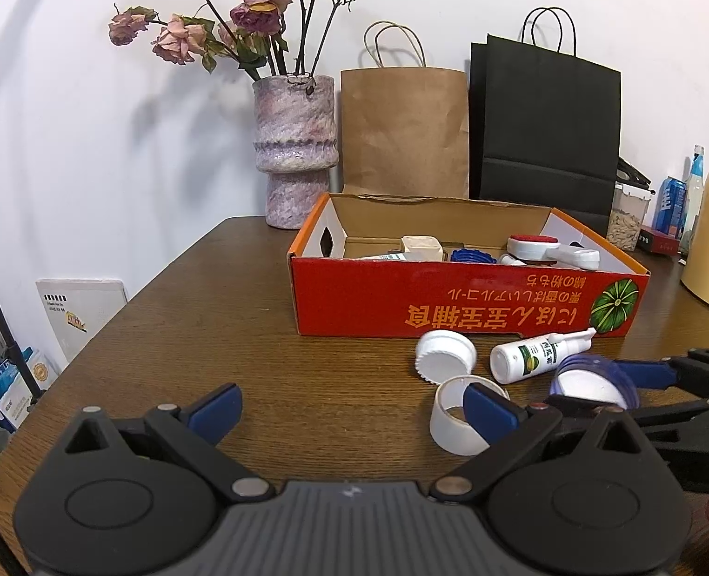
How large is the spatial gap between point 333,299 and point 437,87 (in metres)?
0.406

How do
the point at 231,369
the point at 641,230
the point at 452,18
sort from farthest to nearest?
1. the point at 641,230
2. the point at 452,18
3. the point at 231,369

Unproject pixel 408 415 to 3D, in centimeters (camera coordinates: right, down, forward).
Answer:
(3.4, 7.9, 20.4)

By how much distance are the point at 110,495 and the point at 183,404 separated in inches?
7.17

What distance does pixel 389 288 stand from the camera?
0.252 meters

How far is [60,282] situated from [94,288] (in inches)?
6.23

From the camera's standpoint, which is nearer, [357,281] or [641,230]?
[357,281]

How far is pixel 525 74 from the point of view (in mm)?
401

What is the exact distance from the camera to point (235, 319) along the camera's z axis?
0.304 metres

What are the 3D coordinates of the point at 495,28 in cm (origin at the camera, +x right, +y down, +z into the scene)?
(24.7, -46.0, 44.7)

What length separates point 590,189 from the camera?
0.456 meters

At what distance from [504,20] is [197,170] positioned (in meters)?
0.646

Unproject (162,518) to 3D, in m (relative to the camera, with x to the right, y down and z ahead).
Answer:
(-0.033, 0.039, 0.043)

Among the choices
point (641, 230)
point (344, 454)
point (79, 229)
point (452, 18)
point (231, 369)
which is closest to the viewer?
point (344, 454)

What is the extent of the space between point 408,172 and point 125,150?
58.9cm

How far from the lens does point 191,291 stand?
1.157 feet

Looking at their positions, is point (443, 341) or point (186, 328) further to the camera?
point (186, 328)

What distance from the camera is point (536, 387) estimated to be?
0.720ft

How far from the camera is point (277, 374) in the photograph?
0.240 metres

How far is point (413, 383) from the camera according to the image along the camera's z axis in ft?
0.758

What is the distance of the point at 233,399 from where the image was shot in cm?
12.7

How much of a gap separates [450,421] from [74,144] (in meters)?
0.921

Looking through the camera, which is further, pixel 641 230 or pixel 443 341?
pixel 641 230
